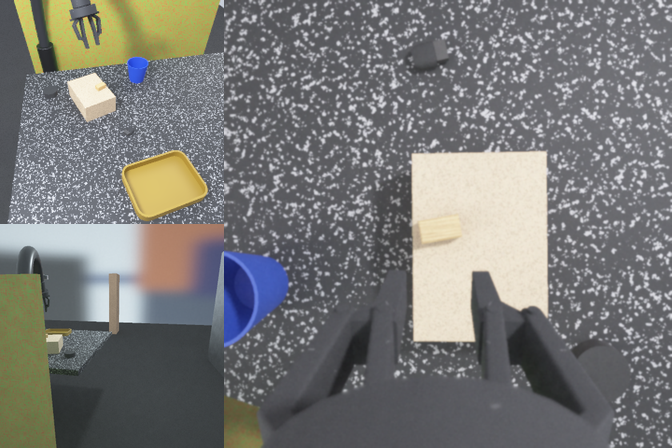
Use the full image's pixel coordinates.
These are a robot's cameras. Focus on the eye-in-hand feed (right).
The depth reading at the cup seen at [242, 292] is 42 cm.
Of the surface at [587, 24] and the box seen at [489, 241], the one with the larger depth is the surface at [587, 24].
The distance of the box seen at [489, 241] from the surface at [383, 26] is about 27 cm.
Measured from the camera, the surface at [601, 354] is 39 cm away.
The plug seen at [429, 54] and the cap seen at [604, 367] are 38 cm apart.
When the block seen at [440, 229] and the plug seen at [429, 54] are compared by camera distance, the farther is the plug.
